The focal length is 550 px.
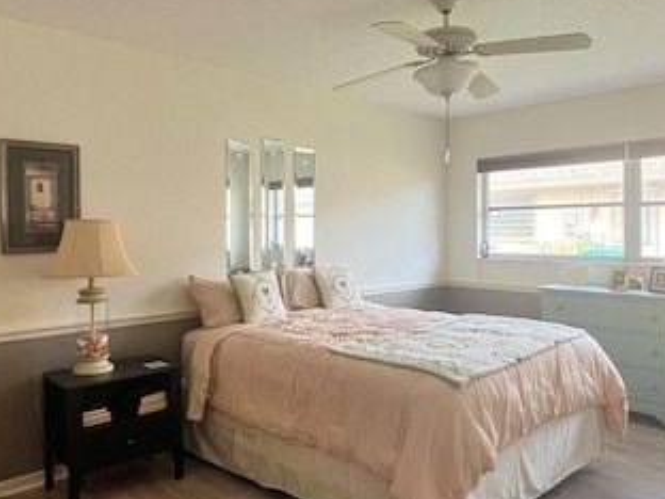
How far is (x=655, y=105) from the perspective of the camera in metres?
4.07

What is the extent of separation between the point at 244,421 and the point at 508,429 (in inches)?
52.9

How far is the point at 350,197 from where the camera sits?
15.1 ft

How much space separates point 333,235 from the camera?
4481mm

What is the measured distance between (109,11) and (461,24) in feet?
5.97

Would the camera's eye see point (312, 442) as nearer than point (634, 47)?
Yes

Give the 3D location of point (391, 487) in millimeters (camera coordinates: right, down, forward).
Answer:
(238, 945, 2192)

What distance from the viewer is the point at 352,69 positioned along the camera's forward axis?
3.76 meters

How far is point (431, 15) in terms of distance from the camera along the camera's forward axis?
2.82 metres

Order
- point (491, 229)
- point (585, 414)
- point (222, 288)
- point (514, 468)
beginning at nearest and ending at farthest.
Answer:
point (514, 468)
point (585, 414)
point (222, 288)
point (491, 229)

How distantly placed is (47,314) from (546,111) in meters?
4.08

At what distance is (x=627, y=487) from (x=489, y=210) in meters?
2.95

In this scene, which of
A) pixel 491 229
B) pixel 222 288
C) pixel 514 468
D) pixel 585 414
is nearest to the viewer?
pixel 514 468

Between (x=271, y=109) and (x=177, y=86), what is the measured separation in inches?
29.1

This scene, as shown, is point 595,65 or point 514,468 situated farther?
point 595,65

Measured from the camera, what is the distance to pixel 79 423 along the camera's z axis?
2.70m

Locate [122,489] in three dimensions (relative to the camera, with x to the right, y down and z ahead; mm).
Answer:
(-1093, 1256, 2937)

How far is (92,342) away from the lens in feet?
9.63

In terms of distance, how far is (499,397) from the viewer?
91.7 inches

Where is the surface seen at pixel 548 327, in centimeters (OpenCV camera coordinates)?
(126, 45, 315)

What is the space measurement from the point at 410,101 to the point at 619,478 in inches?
127

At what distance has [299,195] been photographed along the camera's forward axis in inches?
168

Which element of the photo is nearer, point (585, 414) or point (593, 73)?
point (585, 414)
